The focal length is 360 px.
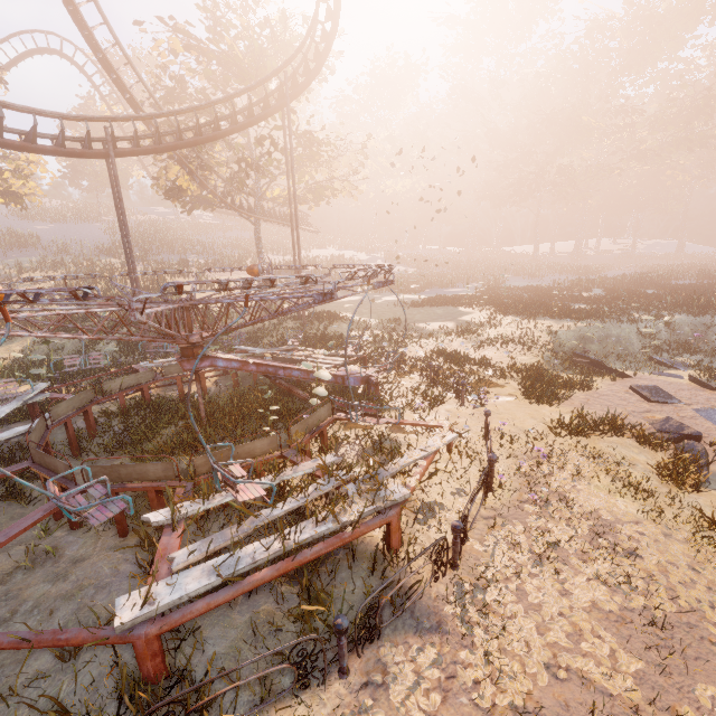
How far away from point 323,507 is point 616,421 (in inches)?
289

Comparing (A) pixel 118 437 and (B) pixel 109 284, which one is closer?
(A) pixel 118 437

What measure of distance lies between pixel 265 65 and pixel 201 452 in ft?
91.5

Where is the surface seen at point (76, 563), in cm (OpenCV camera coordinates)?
(-450, 328, 572)

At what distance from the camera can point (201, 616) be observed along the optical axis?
450 centimetres

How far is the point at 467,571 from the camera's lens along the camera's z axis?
496 cm

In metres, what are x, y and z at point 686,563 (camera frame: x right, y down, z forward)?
(4.60, 2.88, 5.02)

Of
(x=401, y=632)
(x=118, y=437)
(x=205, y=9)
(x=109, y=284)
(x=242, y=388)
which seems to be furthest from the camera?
(x=109, y=284)

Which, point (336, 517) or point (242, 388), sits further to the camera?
point (242, 388)

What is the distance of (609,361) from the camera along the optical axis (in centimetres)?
1464

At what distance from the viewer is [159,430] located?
32.3 ft

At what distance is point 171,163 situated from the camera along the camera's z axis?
2539 centimetres

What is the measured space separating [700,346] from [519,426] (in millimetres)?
14302

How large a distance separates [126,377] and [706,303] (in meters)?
28.4

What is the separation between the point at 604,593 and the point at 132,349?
782 inches

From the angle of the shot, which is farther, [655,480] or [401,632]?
[655,480]

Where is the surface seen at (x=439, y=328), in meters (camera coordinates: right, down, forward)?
(4.58, -1.67, 20.22)

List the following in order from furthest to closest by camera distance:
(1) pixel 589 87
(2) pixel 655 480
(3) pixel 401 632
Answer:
(1) pixel 589 87, (2) pixel 655 480, (3) pixel 401 632

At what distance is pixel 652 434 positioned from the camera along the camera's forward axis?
9023mm

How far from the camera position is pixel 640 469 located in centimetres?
738

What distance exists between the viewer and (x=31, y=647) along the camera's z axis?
356 centimetres

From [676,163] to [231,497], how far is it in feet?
271

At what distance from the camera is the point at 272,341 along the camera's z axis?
16016 millimetres
